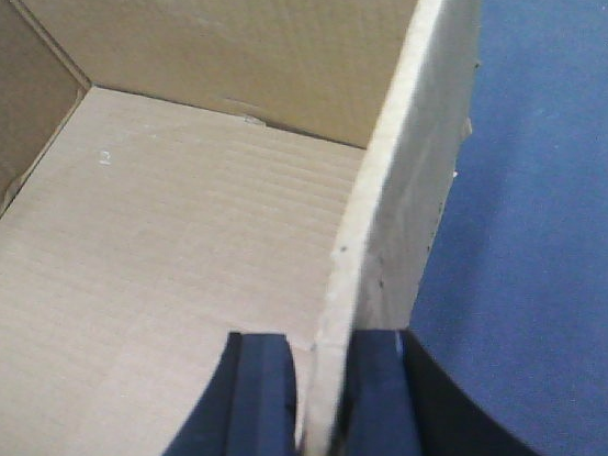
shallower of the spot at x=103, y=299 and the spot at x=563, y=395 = The spot at x=103, y=299.
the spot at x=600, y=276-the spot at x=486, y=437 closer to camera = The spot at x=486, y=437.
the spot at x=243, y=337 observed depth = 0.10 meters.
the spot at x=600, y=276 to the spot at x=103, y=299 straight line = 0.40 meters.
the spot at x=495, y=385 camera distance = 0.44 meters.
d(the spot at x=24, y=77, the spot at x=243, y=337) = 0.33 meters.
